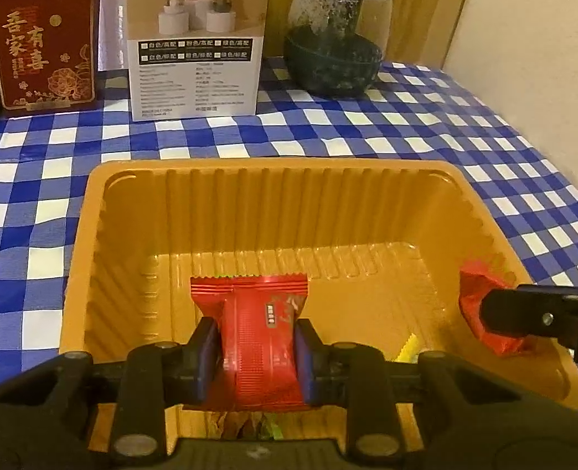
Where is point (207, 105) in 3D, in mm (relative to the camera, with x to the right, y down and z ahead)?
(-84, -134, 408)

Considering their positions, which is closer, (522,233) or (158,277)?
(158,277)

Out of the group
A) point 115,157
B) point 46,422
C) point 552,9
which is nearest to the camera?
point 46,422

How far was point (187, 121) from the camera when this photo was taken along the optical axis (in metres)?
0.406

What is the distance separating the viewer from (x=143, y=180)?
0.254 metres

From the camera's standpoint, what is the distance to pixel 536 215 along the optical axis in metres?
0.411

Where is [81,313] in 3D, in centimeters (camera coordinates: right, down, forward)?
(-9.6, 3.7, 17.3)

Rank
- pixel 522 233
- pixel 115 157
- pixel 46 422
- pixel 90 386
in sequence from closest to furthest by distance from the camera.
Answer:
pixel 46 422 → pixel 90 386 → pixel 115 157 → pixel 522 233

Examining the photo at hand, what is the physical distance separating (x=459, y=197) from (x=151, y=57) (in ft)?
0.981

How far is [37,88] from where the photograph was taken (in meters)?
0.350

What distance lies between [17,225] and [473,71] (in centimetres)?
68.6

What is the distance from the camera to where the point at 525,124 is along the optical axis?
21.50 inches

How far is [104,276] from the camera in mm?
207

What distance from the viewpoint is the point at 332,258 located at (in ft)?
1.018

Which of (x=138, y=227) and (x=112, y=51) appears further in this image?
(x=112, y=51)

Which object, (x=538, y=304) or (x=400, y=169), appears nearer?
(x=538, y=304)

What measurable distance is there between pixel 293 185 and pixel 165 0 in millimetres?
209

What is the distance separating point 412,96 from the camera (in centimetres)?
55.3

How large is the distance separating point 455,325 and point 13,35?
46.6 centimetres

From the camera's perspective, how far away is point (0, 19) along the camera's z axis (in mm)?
282

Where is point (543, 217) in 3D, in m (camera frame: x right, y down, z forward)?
(0.296, -0.018, 0.412)

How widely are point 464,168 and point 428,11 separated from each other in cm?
31.6

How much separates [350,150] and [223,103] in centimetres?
14.2
